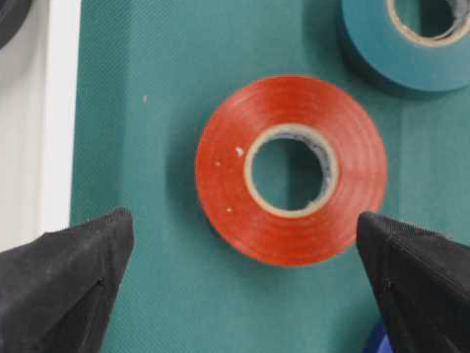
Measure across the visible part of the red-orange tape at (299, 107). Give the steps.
Physical span ≈ 7.4 cm
Edges: (232, 245), (347, 94)
Span in pixels = √((347 - 232)² + (245 - 94)²) = 190 px
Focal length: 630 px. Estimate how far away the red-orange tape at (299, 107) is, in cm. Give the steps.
Distance = focal length × physical span / span in pixels = 630 × 7.4 / 190 = 24.5 cm
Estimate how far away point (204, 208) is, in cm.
24.1
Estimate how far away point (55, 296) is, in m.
0.12
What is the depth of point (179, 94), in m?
0.26
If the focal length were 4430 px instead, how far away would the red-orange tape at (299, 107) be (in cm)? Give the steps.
Distance = focal length × physical span / span in pixels = 4430 × 7.4 / 190 = 172.5 cm
